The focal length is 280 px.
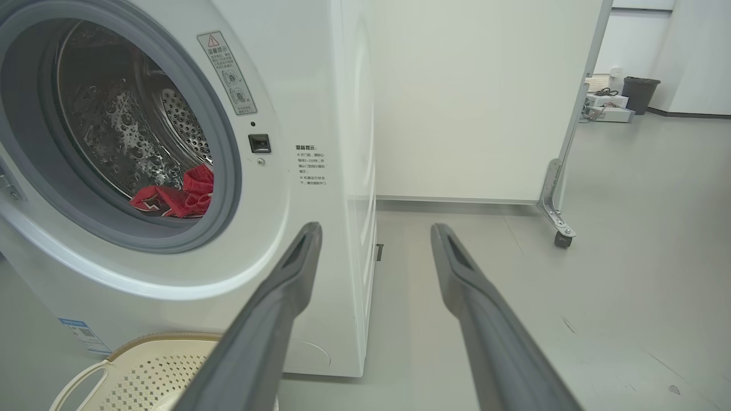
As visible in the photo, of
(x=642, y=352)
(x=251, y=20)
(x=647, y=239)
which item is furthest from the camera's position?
(x=647, y=239)

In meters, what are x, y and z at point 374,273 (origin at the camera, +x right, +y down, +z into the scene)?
(0.030, 0.180, 0.724)

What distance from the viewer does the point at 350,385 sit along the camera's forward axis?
1.581 feet

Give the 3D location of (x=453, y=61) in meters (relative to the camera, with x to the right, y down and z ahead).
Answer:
(0.235, -0.373, 0.728)

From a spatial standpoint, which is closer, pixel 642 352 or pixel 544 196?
pixel 642 352

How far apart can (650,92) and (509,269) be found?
271.1 centimetres

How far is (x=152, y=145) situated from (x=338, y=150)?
1.786 ft

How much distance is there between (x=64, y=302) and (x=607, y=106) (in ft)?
10.227

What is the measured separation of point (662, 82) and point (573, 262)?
2.710 meters

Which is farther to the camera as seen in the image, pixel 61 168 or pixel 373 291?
pixel 373 291

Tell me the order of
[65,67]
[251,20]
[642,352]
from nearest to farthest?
[251,20], [65,67], [642,352]

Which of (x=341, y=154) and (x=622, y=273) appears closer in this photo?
(x=341, y=154)

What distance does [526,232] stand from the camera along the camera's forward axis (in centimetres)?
86.9

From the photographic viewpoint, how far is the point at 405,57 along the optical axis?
736mm

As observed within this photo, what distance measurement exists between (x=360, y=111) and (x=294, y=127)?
0.149 meters

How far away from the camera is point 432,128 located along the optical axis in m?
0.824

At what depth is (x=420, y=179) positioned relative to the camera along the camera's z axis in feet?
2.997

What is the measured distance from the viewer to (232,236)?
1.157ft

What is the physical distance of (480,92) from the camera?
2.495ft

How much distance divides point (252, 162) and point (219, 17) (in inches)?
5.16

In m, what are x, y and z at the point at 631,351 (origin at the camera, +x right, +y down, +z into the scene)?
(0.519, 0.286, 0.513)

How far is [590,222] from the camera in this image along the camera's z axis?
0.902 meters

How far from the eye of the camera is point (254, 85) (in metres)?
0.251
